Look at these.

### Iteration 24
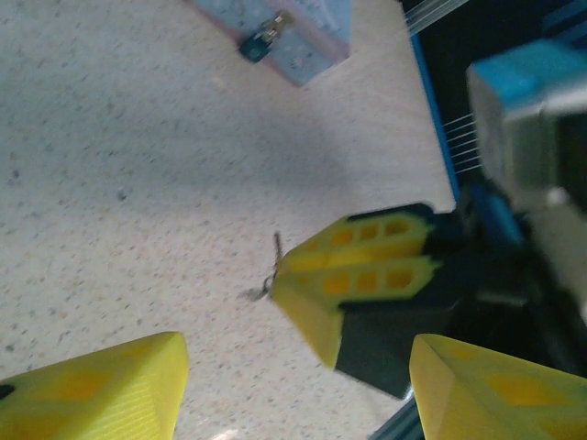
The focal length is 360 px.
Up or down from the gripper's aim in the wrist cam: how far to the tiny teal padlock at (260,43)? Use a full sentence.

In the gripper's frame, the tiny teal padlock at (260,43)'s up/down displacement from the approach line is 7 cm up.

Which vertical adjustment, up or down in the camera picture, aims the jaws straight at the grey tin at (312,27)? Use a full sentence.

In the camera picture, the jaws need to travel toward the grey tin at (312,27) by going up.

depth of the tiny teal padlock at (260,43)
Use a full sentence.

Looking through the camera, the tiny teal padlock at (260,43) is about 38 cm away.


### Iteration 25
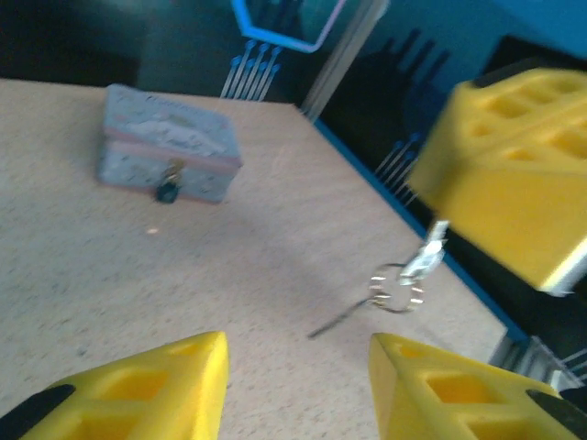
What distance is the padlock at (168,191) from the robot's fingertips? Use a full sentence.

The gap between the jaw tips and the padlock at (168,191) is about 41 cm.

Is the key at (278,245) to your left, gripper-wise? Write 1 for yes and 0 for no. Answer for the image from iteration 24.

1

